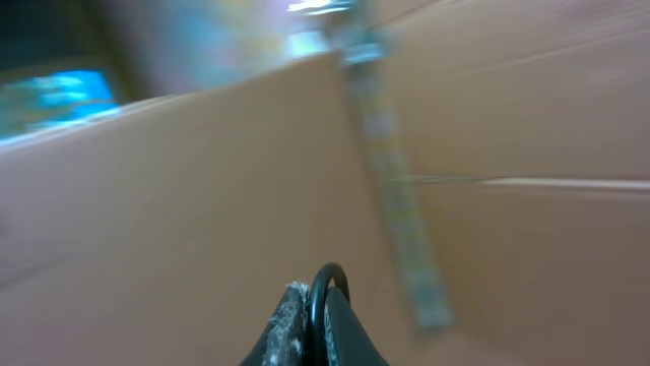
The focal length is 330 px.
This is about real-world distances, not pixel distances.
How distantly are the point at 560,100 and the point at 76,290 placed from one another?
2.222 feet

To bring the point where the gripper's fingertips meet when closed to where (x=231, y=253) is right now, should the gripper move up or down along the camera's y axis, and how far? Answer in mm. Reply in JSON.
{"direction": "down", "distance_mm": 79}

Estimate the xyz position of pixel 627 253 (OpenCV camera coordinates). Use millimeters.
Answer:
(436, 104, 466)

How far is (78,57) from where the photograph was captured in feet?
7.033

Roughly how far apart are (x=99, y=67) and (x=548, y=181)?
2.621m

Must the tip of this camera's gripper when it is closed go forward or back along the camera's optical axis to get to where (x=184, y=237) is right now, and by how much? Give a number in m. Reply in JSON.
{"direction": "forward", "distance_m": 0.390}

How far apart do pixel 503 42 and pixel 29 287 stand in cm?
68.5

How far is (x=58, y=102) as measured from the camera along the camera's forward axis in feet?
6.885

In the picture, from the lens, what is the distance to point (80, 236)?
41.7cm

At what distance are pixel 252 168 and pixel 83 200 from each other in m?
0.226

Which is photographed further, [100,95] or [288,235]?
[100,95]

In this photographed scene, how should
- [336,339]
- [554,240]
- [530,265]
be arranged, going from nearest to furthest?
[336,339] → [554,240] → [530,265]

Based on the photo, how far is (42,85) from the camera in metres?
2.059

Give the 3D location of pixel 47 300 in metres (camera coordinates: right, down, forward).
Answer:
(-0.336, 0.146, 0.399)

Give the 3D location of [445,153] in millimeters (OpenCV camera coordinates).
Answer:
(222, -50, 592)

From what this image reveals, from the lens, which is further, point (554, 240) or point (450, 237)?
point (450, 237)

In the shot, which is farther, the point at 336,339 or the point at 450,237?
the point at 450,237

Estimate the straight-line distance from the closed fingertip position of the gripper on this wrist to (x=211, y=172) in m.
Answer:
0.436

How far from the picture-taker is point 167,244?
1.551 ft

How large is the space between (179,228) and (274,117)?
224 millimetres

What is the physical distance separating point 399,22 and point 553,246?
1.458 ft

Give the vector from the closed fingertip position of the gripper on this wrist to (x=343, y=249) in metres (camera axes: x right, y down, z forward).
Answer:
(0.041, 0.092, 0.517)

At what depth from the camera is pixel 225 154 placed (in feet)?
1.652

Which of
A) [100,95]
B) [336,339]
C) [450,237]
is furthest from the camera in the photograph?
[100,95]

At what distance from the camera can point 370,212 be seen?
2.089ft

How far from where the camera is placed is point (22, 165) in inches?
15.31

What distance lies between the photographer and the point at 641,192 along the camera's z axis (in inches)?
16.55
